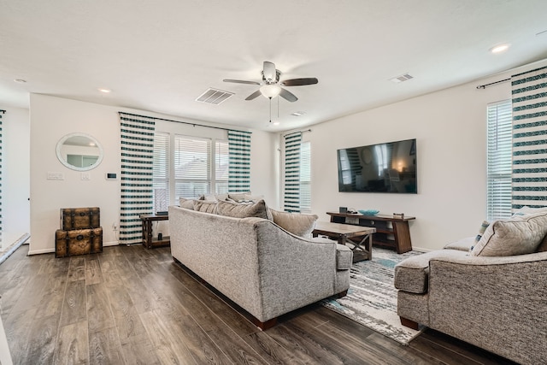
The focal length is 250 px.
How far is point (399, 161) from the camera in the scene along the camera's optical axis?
4504mm

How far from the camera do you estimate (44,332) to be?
187 centimetres

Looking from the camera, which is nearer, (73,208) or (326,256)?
(326,256)

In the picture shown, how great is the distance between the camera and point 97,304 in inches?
91.7

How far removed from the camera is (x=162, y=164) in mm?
5367

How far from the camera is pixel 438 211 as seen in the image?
4.09m

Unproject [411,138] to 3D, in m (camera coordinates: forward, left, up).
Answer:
(4.43, -2.40, 0.76)

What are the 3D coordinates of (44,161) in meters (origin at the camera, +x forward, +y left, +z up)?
(4.24, 3.82, 0.36)

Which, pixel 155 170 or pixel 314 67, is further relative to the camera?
pixel 155 170

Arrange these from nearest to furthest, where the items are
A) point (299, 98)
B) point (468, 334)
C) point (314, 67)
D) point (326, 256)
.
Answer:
point (468, 334) < point (326, 256) < point (314, 67) < point (299, 98)

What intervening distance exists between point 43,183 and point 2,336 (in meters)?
3.86

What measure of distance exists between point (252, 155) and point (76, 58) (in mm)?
4150

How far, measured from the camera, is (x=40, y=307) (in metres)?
2.27

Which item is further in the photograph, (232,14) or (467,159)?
(467,159)

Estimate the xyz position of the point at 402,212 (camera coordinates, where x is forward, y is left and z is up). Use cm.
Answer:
(451, -229, -53)

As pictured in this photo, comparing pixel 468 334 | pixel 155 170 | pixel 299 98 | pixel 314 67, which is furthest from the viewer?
pixel 155 170

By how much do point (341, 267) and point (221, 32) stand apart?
254 centimetres

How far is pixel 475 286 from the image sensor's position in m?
1.55

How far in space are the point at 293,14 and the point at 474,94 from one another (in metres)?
3.14

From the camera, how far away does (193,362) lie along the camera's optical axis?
156 cm

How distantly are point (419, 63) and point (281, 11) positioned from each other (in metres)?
1.99

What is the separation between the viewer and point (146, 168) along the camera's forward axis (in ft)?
16.4

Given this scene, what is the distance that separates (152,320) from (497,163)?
15.0 feet
